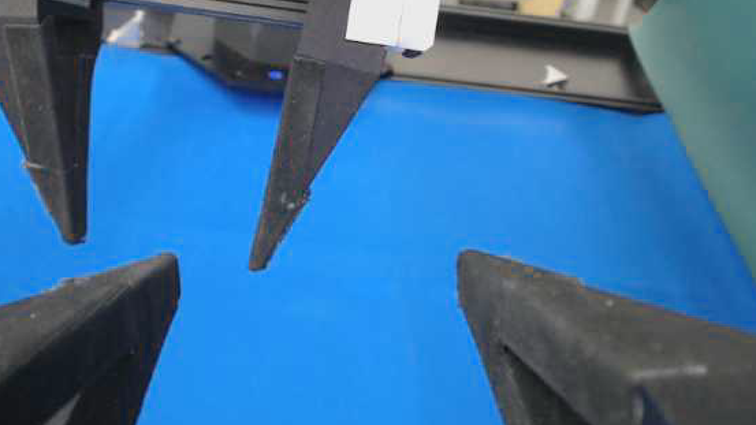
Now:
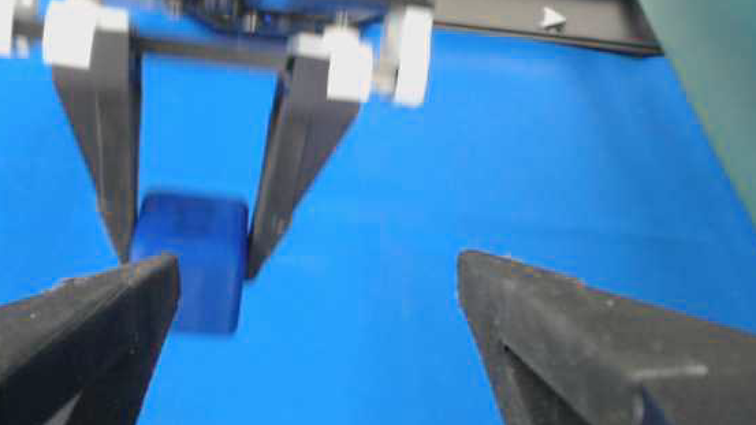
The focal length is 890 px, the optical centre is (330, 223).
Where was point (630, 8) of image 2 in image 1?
[631, 67]
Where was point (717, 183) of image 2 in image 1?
[717, 238]
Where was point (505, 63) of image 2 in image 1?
[508, 119]
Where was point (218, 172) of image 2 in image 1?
[227, 223]
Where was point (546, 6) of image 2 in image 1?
[548, 64]
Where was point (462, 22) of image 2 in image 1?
[467, 79]
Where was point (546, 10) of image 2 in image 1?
[548, 68]
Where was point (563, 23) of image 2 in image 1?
[565, 81]
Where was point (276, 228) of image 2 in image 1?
moved
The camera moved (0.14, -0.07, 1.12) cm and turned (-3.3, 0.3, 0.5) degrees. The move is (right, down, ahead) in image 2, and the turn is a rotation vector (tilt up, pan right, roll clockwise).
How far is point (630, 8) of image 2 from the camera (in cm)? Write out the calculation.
Match in image 1: (631, 67)
Lens distortion: small
Without the rotation = (631, 67) rotated by (3.3, -0.3, -0.5) degrees = (628, 11)
Disparity in y = 11 - 8 = 3 px, too small to triangulate
Depth ~ 82.8 cm
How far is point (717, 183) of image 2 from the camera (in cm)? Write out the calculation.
Match in image 1: (717, 238)
Lens distortion: small
Without the rotation = (717, 238) rotated by (3.3, -0.3, -0.5) degrees = (712, 183)
Disparity in x = 712 - 717 = -5 px, too small to triangulate
Depth ~ 64.5 cm
